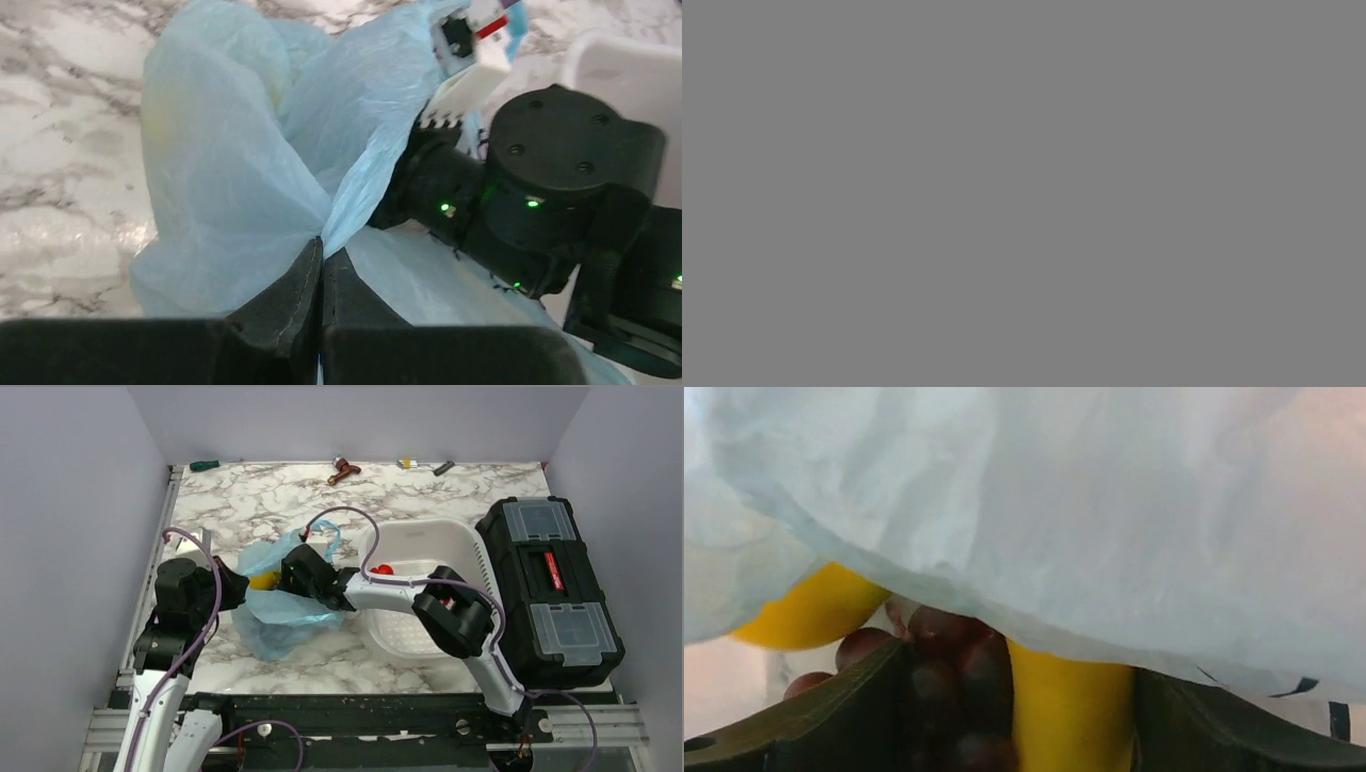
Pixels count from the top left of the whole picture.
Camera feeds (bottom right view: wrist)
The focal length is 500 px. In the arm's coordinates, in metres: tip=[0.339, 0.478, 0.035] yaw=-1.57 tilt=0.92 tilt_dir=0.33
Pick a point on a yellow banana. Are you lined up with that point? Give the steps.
Yellow banana: pixel (1063, 762)
Spot straight below the gripper: (1021, 651)
Offset right in the picture ≈ 0.024 m
Offset up in the picture ≈ -0.020 m
Picture right, in the arm's axes = (cos(yaw), sin(yaw)) = (cos(-1.57), sin(-1.57)) = (0.001, -1.000)
Picture up, in the arm's axes = (-sin(yaw), cos(yaw)) = (1.000, 0.001)
Move = offset right × picture right + offset up × picture up = 0.024 × (0.001, -1.000) + (-0.020) × (1.000, 0.001) = (-0.020, -0.024) m
Goal = tip + move = (0.339, 0.478) + (-0.020, -0.024) = (0.319, 0.454) m
Distance to move = √((-0.020)² + (-0.024)²) = 0.031 m
Lined up (within 0.02 m)? 0.031 ≥ 0.02, so no
